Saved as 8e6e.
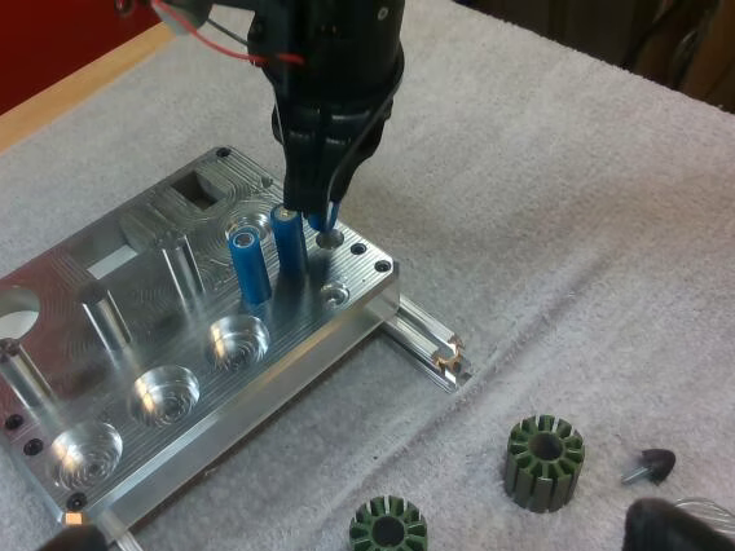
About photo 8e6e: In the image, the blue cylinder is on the left.
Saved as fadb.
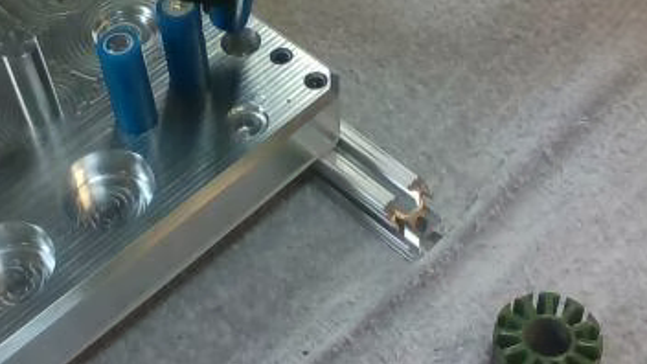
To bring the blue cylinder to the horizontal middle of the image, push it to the right.
